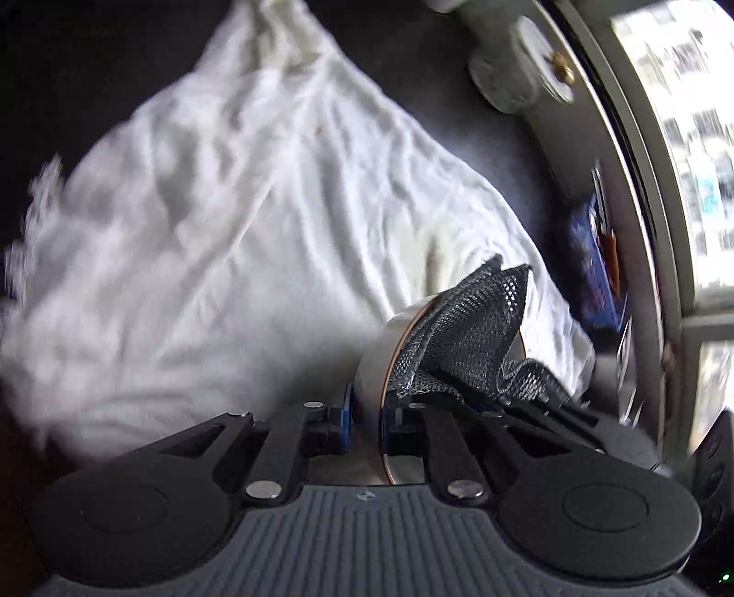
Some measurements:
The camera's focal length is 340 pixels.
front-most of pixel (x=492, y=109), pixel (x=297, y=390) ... pixel (x=297, y=390)
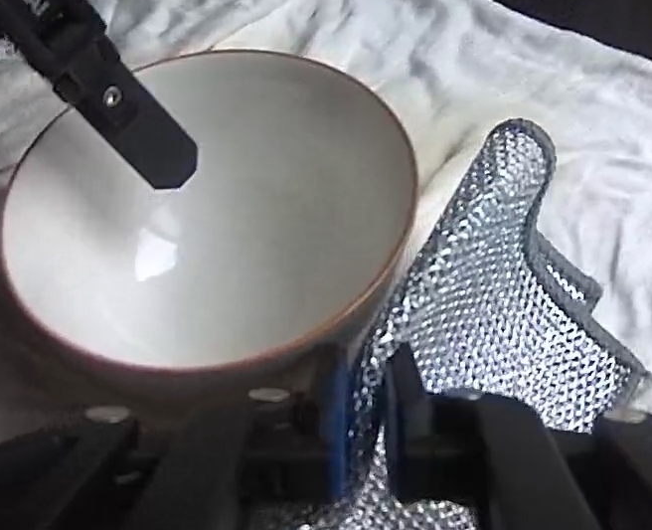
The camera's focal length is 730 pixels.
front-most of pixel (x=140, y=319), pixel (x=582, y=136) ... pixel (x=140, y=319)
